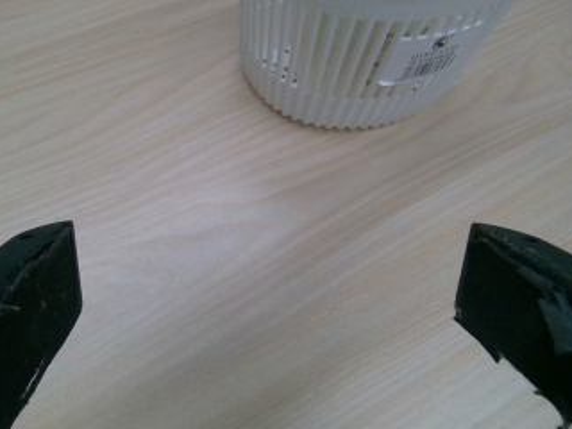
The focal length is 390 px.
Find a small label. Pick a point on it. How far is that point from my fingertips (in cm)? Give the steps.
Where the fingertips would meet: pixel (265, 240), depth ~ 11.4 cm
Small label: pixel (422, 56), depth ~ 19.8 cm
Ahead = object depth - fingertip depth = 19.8 - 11.4 = 8.4 cm
Right of the fingertips ~ 8.8 cm
Down from the fingertips ~ -8.9 cm
Total distance = sqrt(ahead**2 + right**2 + down**2) = sqrt(8.4**2 + 8.8**2 + (-8.9)**2) = 15.1 cm
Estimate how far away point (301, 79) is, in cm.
22.2
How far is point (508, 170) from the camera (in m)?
0.241
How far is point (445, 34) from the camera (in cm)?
18.9
